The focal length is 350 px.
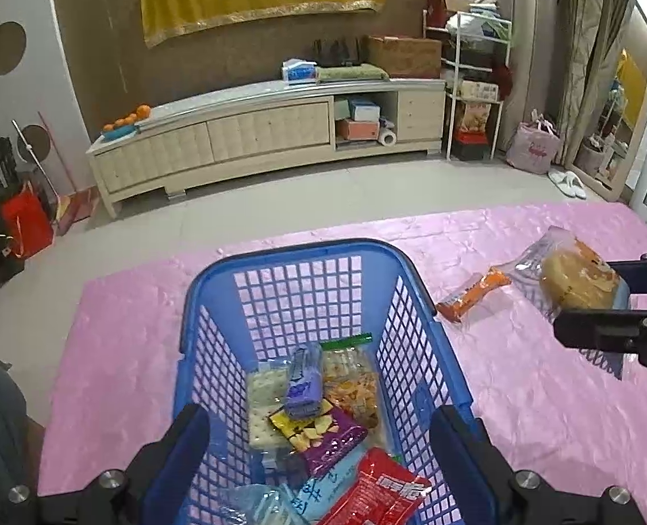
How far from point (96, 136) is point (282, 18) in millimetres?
1156

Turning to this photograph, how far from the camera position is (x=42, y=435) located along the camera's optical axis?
0.487 metres

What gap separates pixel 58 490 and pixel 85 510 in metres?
0.340

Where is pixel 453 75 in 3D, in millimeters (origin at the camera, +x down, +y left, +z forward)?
(-947, -634, 1487)

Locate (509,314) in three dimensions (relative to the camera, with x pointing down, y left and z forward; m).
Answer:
(0.058, -0.233, 0.393)

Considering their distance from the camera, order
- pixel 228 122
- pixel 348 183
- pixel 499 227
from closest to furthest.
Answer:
pixel 499 227
pixel 228 122
pixel 348 183

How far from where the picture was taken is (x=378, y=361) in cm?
33.6

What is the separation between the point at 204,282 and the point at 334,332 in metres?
0.140

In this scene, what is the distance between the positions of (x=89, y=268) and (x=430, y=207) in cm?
144.0

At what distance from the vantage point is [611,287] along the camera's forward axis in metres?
0.132

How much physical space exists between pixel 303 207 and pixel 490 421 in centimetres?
122.3

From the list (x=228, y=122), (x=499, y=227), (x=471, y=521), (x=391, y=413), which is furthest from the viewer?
(x=228, y=122)

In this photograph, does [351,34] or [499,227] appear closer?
[499,227]

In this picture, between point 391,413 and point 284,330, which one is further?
point 284,330

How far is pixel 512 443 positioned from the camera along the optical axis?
268mm

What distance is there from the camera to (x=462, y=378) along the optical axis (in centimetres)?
19.6

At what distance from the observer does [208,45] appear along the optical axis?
4.768ft

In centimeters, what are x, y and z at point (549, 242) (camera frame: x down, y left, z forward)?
(-1.4, -11.7, 15.7)

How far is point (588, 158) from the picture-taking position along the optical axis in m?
1.755

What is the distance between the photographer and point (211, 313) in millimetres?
280

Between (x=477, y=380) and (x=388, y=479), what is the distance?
159 millimetres

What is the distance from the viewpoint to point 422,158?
1.765 metres

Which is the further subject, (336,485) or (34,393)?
(34,393)
